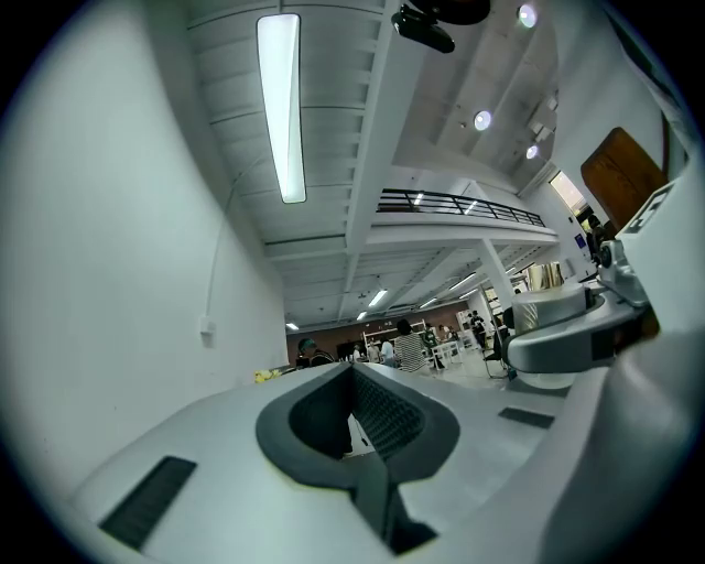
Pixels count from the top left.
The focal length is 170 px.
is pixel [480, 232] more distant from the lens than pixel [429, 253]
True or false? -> false
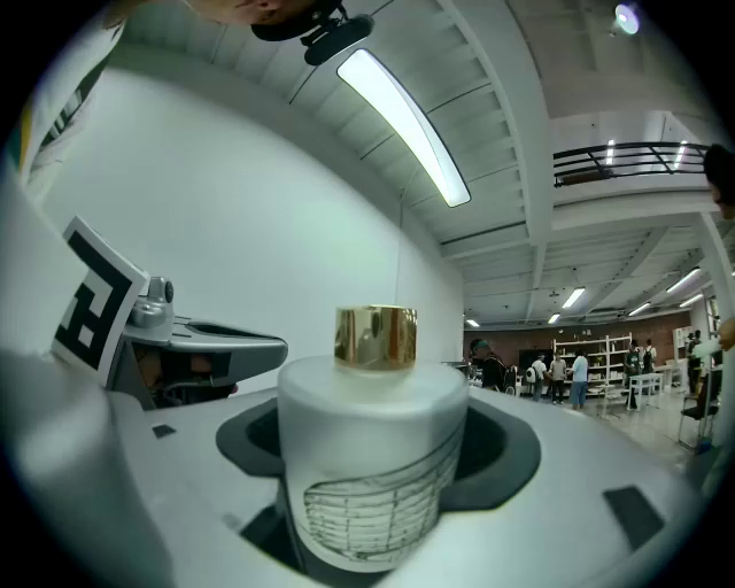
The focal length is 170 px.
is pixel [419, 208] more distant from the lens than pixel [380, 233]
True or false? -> true
